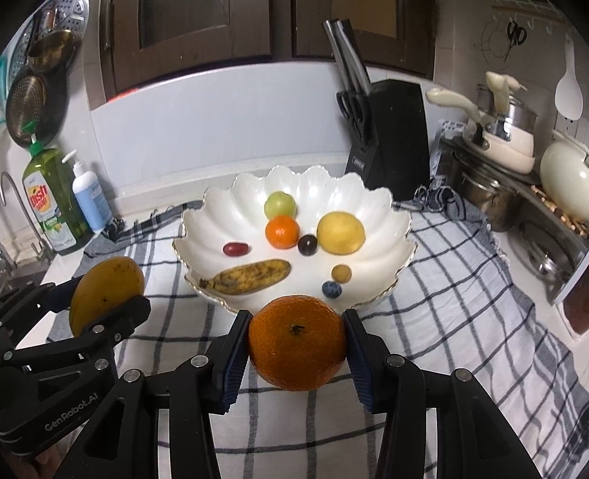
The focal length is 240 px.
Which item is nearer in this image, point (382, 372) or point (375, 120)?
point (382, 372)

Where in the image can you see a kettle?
(571, 180)

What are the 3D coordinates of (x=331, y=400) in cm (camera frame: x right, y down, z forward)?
(3.3, 14.3, 17.7)

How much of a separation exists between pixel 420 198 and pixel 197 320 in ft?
1.416

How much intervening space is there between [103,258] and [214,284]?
272 mm

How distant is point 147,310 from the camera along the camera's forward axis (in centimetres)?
12.9

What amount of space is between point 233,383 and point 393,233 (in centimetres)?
26.7

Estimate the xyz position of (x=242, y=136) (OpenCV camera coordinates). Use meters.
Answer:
(-0.099, -0.195, 0.416)

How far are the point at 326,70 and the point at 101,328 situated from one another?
47.5 centimetres

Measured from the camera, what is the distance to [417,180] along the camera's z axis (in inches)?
15.90

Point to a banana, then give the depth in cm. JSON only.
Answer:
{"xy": [251, 276], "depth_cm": 24.6}

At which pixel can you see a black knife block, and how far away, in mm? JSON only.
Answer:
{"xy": [390, 137], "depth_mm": 339}

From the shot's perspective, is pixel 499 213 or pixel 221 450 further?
pixel 499 213

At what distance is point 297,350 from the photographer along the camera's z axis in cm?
8.5

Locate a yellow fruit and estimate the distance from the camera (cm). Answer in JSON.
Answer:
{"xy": [341, 234], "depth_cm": 28.2}

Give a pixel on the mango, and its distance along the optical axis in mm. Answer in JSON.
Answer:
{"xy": [106, 291], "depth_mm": 110}

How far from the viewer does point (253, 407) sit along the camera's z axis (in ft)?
0.566

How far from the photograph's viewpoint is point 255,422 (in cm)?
16.1

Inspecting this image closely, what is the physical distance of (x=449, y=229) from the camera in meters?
0.364

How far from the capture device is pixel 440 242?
34.1 centimetres

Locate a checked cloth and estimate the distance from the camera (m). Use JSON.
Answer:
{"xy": [448, 296], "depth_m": 0.259}

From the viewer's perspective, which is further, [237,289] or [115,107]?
[115,107]

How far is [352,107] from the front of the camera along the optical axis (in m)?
0.331
